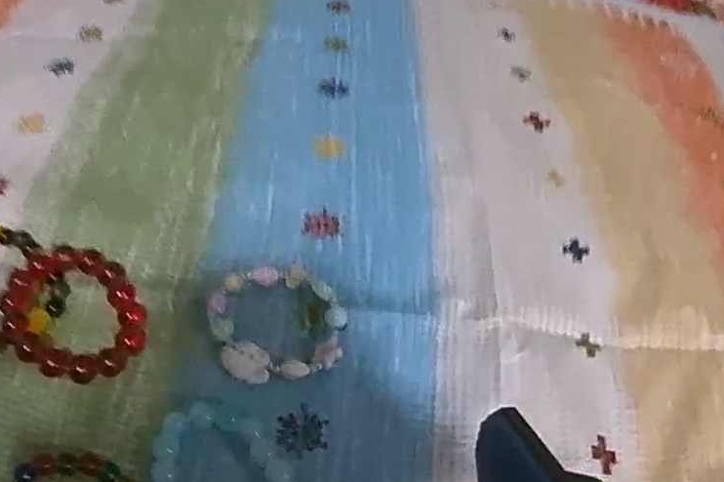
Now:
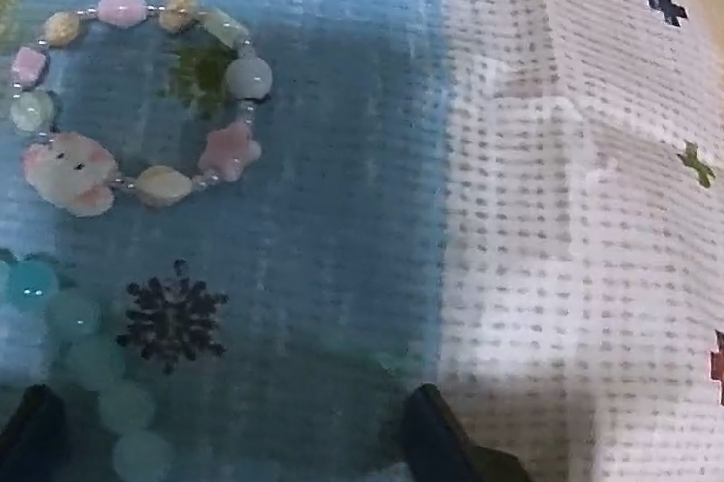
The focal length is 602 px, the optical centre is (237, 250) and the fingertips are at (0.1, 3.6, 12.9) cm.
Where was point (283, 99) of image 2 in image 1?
[352, 326]
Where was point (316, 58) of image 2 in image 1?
[369, 305]
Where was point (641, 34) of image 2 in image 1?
[554, 272]
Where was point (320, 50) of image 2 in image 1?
[371, 301]
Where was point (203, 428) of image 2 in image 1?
out of view
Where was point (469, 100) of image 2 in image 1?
[448, 323]
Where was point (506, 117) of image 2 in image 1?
[468, 330]
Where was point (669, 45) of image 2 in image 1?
[573, 275]
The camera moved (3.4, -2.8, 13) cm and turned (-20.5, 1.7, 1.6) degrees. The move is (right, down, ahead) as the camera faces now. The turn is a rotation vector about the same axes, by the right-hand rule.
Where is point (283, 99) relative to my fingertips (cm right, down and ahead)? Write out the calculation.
Same point in image 1: (352, 326)
Lens distortion: too large to triangulate
Estimated depth: about 13.8 cm
Right of the camera = (x - centre x) * depth / focal length = (283 - 237) * 13.8 / 602 = 1.1 cm
Down from the camera = (y - centre y) * depth / focal length = (99 - 250) * 13.8 / 602 = -3.5 cm
From the fingertips = (right, down, depth) - fingertips = (1.1, -3.5, 13.8) - (0.1, 3.6, 12.9) = (1.0, -7.1, 0.9) cm
If I closed now, would that point be between the fingertips? no
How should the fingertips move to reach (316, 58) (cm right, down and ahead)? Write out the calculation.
Same point in image 1: (369, 305)
Lens distortion: small
Corrected for the turn = (369, 305) rotated by (20.5, -1.7, -1.6) degrees = (353, 82)
Disparity in x = 353 - 316 = 37 px
Pixels from centre = 353 - 237 = 116 px
Depth = (focal length * move right - pixels from centre * move ahead) / disparity = (602 * 3.4 - 116 * 13) / 37 = (2046.8 - 1508) / 37 = 538.8 / 37 = 14.6 cm
Right of the camera: about 2.0 cm
Down from the camera: about -4.9 cm
From the fingertips = (right, down, depth) - fingertips = (2.0, -4.9, 14.6) - (0.1, 3.6, 12.9) = (1.9, -8.5, 1.7) cm
If I closed now, would that point be between the fingertips? no
